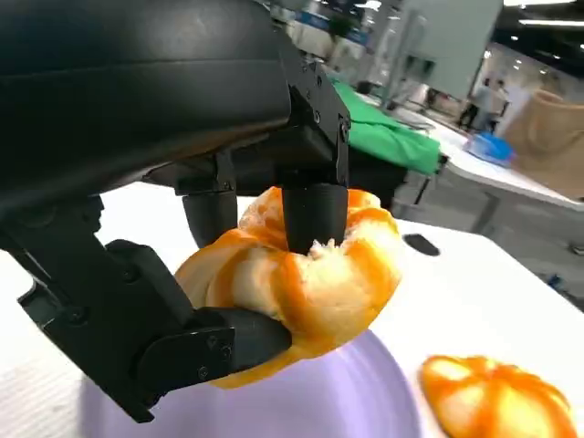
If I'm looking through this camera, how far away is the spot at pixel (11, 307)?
about 24 cm
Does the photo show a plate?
yes
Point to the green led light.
not visible
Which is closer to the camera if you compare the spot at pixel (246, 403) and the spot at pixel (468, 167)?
the spot at pixel (246, 403)
